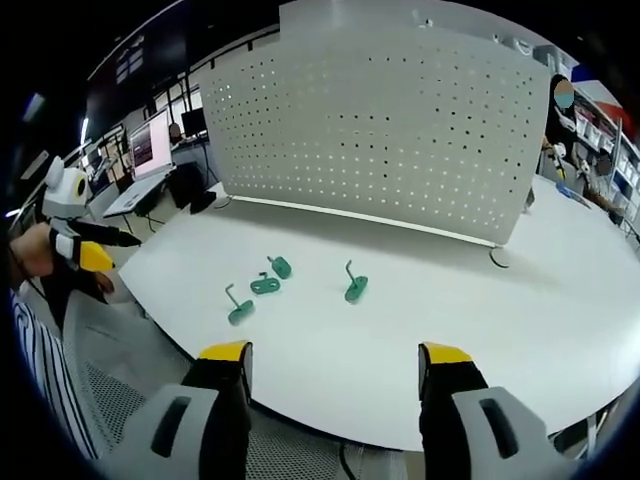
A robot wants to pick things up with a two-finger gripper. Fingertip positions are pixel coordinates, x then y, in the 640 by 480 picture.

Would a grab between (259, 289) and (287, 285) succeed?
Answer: No

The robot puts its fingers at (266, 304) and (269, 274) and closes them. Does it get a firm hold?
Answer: Yes

